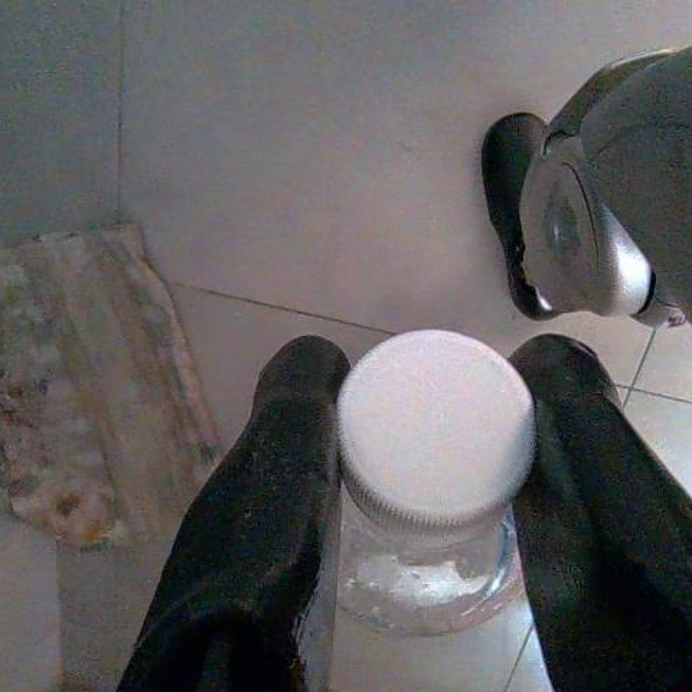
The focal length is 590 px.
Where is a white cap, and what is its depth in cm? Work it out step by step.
Position in the image: (434, 407)
Opposite edges: (436, 330), (436, 538)
Apparent size = 538 - 330 = 208 px
Physical size ≈ 3.1 cm
Depth = focal length * physical size / apparent size = 590 * 3.1 / 208 = 8.8 cm
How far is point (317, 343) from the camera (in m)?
0.096
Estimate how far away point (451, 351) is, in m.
0.087
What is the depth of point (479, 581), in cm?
10.2
